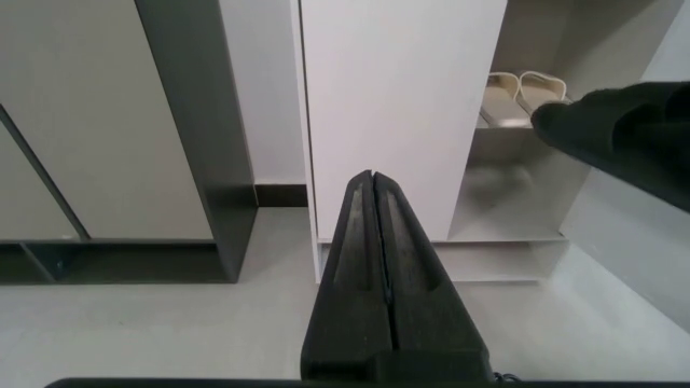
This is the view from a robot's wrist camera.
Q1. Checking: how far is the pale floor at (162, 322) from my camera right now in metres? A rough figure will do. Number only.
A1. 0.65

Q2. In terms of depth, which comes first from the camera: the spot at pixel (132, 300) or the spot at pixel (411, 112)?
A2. spot at pixel (411, 112)

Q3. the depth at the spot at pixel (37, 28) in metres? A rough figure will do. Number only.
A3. 0.41

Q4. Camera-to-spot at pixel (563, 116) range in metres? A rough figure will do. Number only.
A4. 0.34

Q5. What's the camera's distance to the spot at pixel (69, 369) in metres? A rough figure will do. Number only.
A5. 0.59

